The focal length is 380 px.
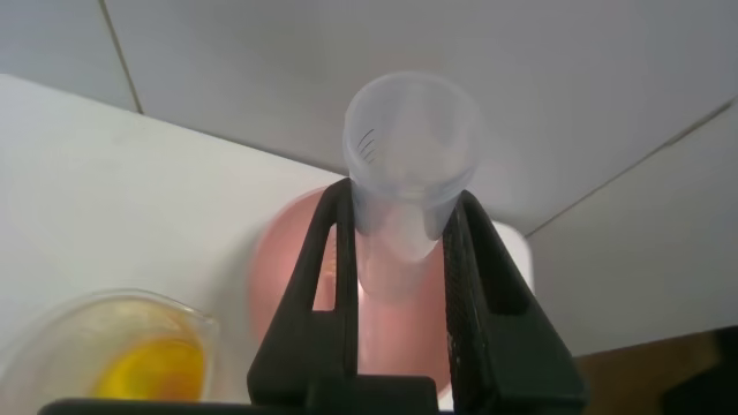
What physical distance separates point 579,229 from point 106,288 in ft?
1.320

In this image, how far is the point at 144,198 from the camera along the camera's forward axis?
0.960 feet

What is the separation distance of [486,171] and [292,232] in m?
0.175

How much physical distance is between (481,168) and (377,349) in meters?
0.172

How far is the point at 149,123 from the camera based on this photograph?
324 mm

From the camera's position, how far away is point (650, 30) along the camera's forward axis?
20.3 centimetres

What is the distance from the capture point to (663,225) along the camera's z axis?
0.990 ft

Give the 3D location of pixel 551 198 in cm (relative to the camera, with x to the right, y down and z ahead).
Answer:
(16.9, -1.2, 34.1)

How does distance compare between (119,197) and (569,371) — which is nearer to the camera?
(569,371)

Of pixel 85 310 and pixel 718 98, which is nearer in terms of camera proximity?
pixel 85 310

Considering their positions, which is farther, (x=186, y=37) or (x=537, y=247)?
(x=537, y=247)

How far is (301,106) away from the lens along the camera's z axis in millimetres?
290

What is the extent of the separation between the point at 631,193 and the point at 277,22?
0.308 metres

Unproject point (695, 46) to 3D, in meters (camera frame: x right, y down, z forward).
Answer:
(0.184, -0.092, 0.207)

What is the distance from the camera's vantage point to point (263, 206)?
318 mm

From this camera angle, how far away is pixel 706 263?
0.900 feet

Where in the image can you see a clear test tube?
[412,138]

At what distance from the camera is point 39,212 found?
266mm
